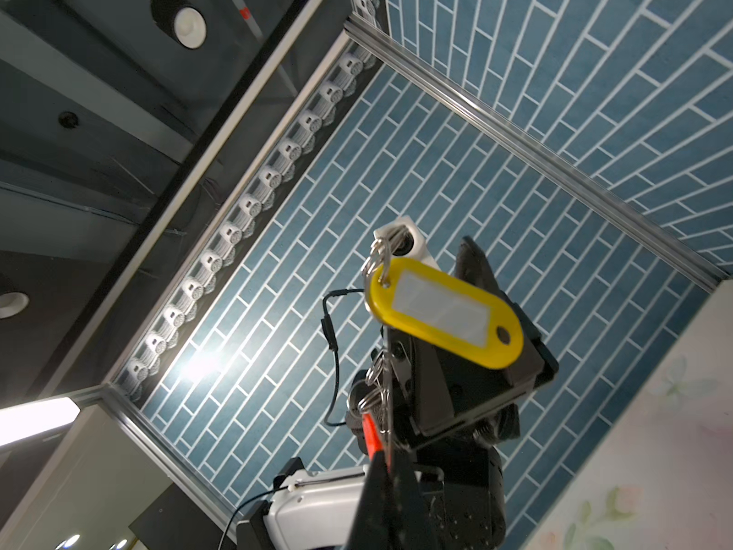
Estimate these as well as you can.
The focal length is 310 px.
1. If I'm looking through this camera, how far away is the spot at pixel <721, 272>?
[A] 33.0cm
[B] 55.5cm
B
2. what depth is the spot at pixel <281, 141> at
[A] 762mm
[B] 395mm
A
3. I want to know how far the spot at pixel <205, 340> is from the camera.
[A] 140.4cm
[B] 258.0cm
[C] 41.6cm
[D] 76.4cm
D
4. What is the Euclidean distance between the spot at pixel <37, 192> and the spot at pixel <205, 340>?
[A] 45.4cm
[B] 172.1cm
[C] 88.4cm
B
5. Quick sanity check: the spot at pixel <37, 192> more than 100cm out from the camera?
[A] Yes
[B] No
A
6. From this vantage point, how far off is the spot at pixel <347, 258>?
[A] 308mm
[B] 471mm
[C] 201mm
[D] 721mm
D
